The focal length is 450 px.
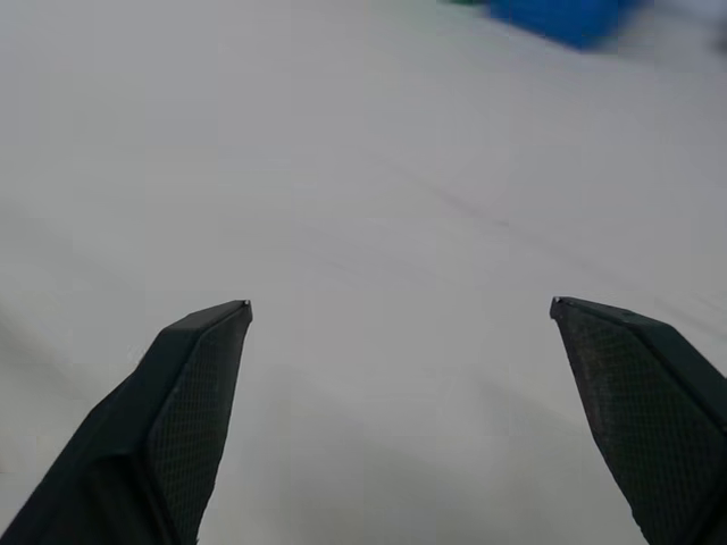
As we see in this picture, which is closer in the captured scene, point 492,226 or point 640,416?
point 640,416

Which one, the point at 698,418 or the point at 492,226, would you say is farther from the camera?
the point at 492,226

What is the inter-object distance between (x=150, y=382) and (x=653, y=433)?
0.077 m

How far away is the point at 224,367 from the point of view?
0.279 feet

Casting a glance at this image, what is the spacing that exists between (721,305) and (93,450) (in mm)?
259

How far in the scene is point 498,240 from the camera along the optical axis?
22.3cm

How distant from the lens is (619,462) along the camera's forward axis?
0.253 feet

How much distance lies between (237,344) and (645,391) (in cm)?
7.6

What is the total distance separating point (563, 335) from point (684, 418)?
0.037 meters

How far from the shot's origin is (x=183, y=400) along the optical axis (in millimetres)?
66

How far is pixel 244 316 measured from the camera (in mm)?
100

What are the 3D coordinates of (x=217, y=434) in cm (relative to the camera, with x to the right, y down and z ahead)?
(-2.6, 3.0, 8.1)

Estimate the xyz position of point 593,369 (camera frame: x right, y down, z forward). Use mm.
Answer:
(46, 19, 86)

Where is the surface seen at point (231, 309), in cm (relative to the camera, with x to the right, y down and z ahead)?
(-2.7, 0.8, 9.4)

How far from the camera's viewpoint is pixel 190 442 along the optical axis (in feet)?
0.225

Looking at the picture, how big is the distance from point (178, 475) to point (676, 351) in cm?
7.8

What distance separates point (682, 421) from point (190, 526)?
0.075 meters

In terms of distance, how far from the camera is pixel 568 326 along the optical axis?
9.6cm

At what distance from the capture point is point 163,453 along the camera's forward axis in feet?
0.198

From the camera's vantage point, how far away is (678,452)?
0.209ft
